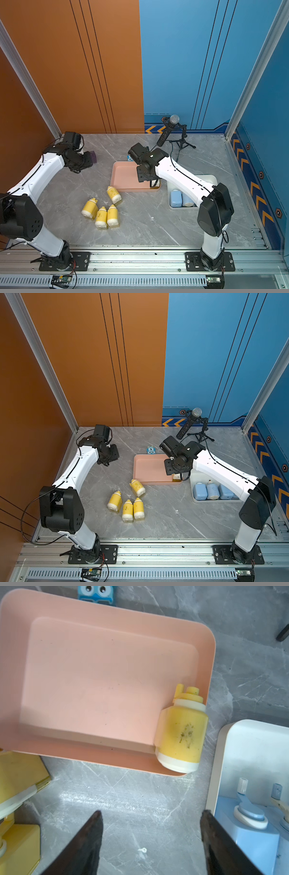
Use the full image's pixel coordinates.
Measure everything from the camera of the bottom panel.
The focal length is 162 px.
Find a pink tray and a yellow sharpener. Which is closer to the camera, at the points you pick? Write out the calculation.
Pink tray: pixel (100, 615), depth ~ 21.7 cm
Yellow sharpener: pixel (182, 729), depth ~ 16.5 cm
Compare the depths: 16.5 < 21.7
Answer: yellow sharpener
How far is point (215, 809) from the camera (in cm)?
21.5
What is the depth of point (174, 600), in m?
0.244
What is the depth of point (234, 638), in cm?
24.8
